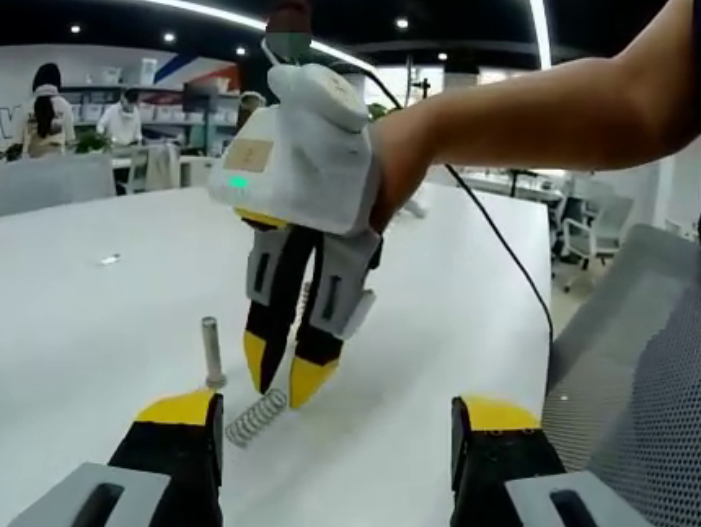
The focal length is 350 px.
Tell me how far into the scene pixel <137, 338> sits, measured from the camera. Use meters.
Around 0.283 meters.
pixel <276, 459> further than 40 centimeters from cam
No.
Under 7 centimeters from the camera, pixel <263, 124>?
No.
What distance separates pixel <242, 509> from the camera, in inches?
Around 5.8 inches.
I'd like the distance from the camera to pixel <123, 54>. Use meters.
Around 3.553 meters.
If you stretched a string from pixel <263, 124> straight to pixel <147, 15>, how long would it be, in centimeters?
Around 531.6 centimeters.
